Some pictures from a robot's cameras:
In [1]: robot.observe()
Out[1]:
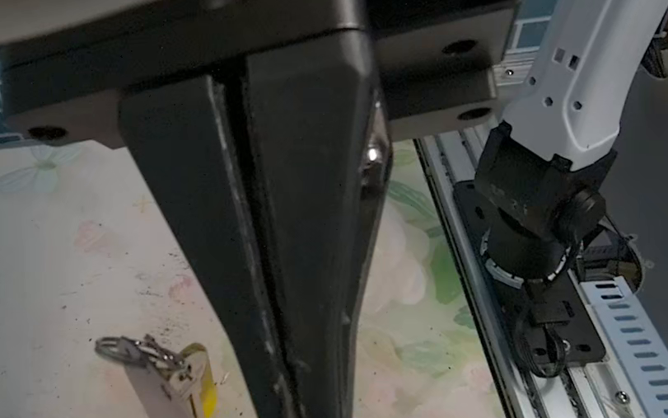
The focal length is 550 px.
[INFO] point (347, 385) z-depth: 10.1 cm
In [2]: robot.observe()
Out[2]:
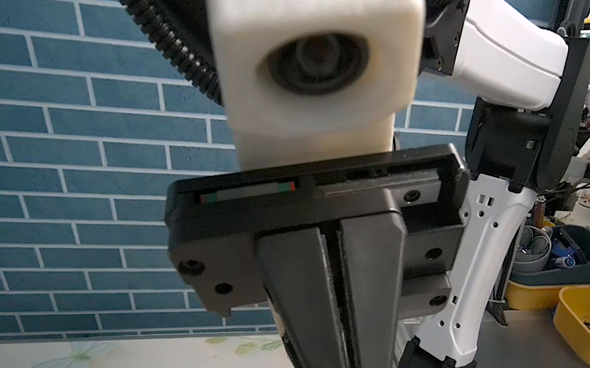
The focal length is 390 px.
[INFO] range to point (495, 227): 37.9 cm
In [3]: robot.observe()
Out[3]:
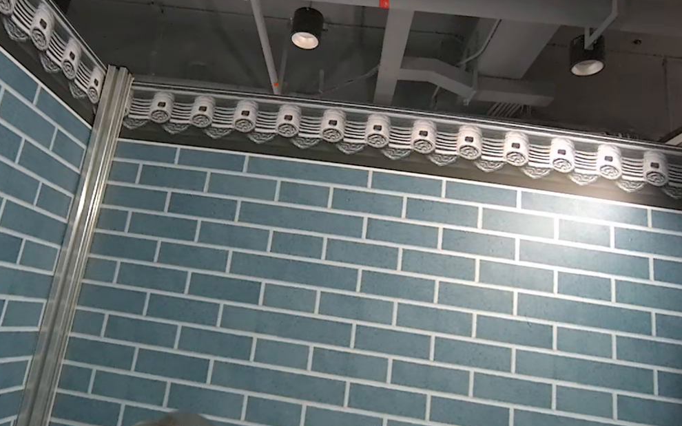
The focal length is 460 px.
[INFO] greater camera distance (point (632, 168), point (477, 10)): Point (477, 10)
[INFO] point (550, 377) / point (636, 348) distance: 14.2 cm
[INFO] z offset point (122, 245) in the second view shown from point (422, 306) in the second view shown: 57.7 cm
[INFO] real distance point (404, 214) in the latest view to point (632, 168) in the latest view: 39.9 cm
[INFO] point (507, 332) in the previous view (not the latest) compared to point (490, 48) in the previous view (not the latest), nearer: Point (490, 48) in the previous view (not the latest)
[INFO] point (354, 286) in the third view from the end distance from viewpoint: 9.7 cm
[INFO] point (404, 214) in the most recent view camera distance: 78.3 cm
